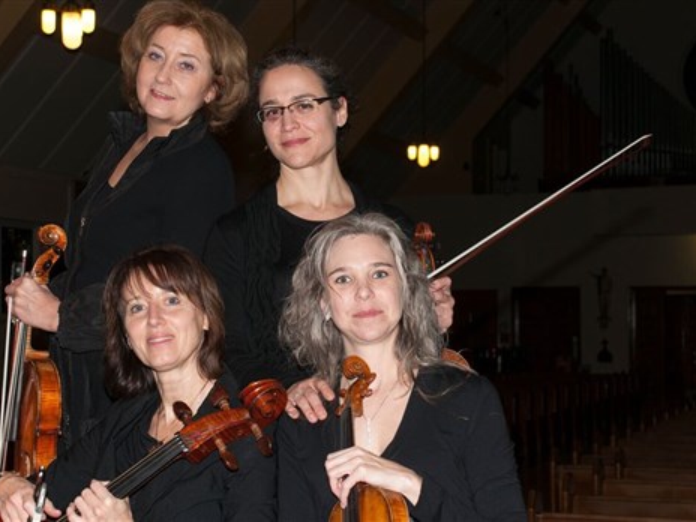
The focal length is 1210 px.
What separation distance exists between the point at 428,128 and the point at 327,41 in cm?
442

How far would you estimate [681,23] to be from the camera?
16.0m

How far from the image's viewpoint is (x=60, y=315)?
2.08 meters

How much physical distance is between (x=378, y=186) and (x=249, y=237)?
43.9 feet

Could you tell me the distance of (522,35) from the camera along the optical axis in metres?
15.9

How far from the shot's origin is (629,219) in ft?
48.5

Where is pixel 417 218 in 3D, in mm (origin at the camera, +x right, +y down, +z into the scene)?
(893, -548, 15460)

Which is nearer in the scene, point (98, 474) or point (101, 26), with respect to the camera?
point (98, 474)

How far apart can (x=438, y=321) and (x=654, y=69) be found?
590 inches

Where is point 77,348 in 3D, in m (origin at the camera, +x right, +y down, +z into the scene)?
(-0.48, 0.15, 2.12)

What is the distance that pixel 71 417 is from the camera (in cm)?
224

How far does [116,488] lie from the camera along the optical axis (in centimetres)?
173

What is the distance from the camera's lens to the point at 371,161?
48.4ft

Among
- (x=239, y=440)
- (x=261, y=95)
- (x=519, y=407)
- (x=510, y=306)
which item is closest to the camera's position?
(x=239, y=440)

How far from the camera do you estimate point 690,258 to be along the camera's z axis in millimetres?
15097

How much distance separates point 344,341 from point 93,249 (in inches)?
19.7

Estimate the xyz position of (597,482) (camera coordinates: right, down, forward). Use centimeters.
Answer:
(85, 76, 413)

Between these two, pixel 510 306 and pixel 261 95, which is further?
pixel 510 306

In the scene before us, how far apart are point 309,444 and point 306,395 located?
0.09m

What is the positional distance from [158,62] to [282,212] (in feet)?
1.13

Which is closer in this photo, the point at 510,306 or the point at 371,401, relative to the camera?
the point at 371,401

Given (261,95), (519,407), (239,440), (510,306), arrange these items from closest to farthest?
(239,440), (261,95), (519,407), (510,306)

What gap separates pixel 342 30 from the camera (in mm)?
11602
